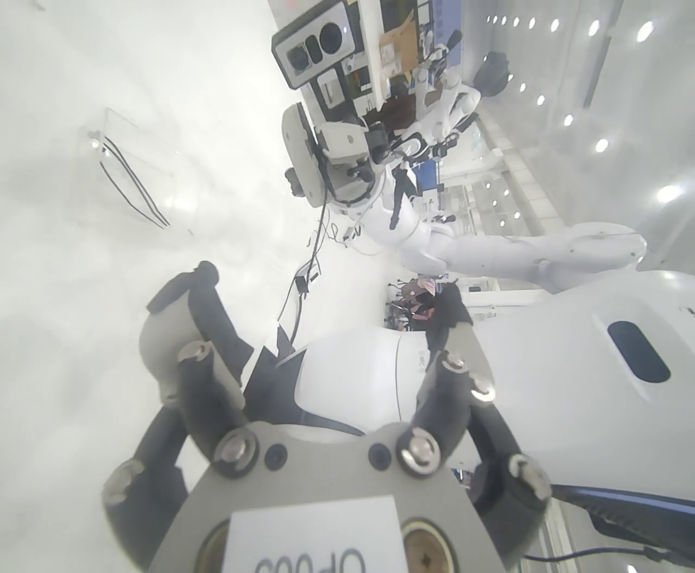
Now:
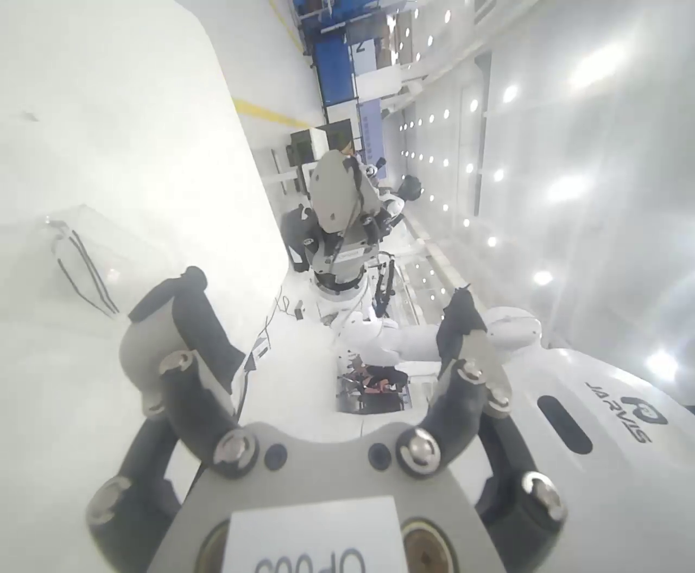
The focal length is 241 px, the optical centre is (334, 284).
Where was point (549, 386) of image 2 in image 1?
[631, 311]
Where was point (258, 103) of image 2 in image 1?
out of view
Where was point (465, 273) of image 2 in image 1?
[553, 191]
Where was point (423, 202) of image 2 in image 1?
[508, 95]
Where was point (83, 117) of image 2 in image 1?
[88, 2]
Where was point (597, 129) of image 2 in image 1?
out of view
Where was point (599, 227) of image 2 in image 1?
out of view
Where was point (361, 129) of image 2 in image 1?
out of view
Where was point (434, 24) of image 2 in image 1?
out of view
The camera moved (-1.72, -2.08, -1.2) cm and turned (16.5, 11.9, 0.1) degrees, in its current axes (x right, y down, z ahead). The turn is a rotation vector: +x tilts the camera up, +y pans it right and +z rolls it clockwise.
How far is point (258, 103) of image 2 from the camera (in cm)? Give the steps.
In image 1: out of view, so can't triangulate
Depth by eye ≈ 240.3 cm
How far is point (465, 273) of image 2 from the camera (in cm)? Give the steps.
In image 1: (553, 191)
Lens distortion: small
Without the rotation = (553, 191) rotated by (-16.5, -11.9, -0.1) degrees = (466, 272)
Shift in x = 466 - 465 = 1 px, too small to triangulate
Depth by eye ≈ 615.8 cm
